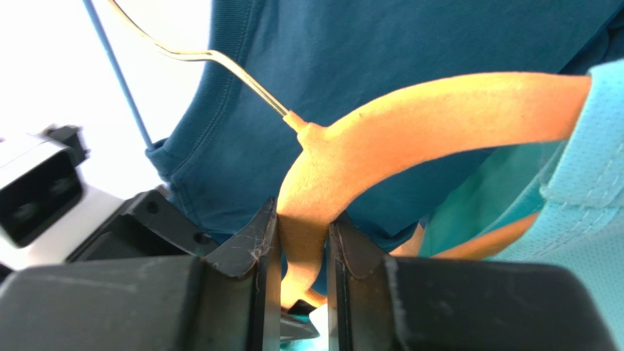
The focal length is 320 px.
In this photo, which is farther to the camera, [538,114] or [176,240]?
[176,240]

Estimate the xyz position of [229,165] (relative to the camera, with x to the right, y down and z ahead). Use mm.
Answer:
(-53, -6, 212)

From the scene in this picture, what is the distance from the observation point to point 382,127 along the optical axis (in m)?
0.095

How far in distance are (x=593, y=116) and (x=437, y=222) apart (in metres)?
0.264

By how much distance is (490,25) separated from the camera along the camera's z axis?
195 millimetres

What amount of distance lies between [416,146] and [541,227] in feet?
0.190

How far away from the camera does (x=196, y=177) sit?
20.9 centimetres

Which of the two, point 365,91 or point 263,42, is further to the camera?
point 365,91

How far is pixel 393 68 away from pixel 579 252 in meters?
0.131

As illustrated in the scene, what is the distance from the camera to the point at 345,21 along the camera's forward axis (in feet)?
0.547

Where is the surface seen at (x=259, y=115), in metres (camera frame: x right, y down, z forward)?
(-0.030, -0.037, 0.196)

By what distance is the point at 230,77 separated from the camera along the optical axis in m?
0.177

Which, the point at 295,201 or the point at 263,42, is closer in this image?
the point at 295,201

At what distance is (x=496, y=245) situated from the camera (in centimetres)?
12.6

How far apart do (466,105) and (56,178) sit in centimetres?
18.5

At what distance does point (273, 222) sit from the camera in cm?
11.4

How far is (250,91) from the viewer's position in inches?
7.40

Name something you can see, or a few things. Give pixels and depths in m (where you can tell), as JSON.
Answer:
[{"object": "hanger", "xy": [410, 124]}, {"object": "dark blue t-shirt", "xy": [410, 44], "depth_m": 0.184}]
